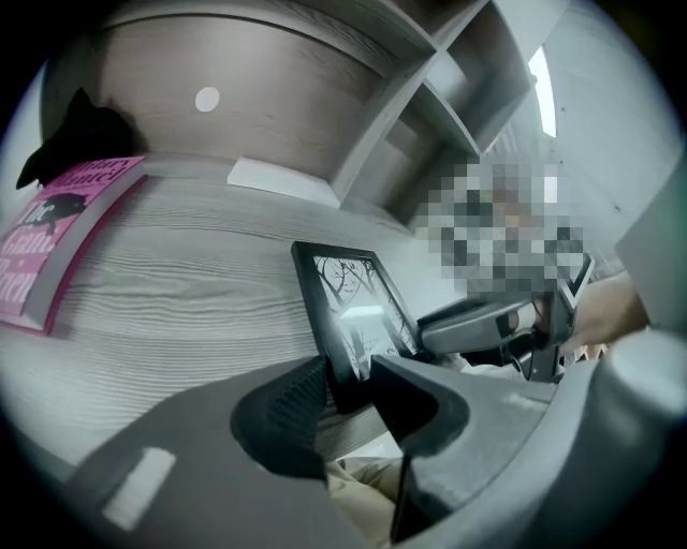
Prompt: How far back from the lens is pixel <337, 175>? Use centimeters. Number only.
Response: 31.7

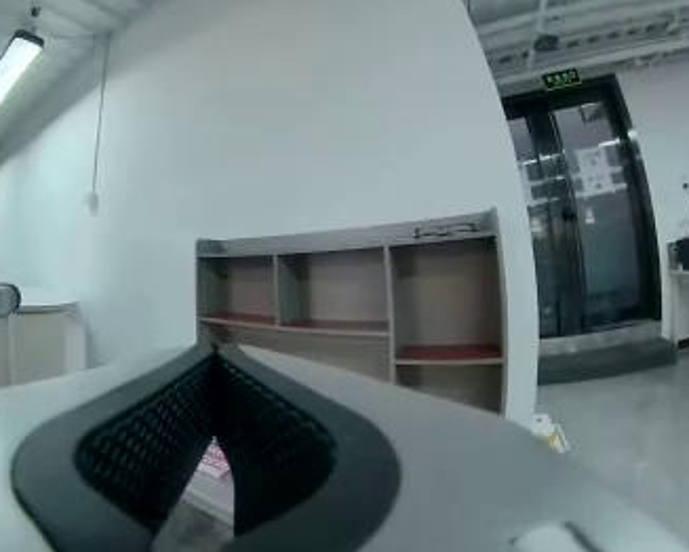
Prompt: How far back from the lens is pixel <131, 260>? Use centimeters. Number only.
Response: 128.9

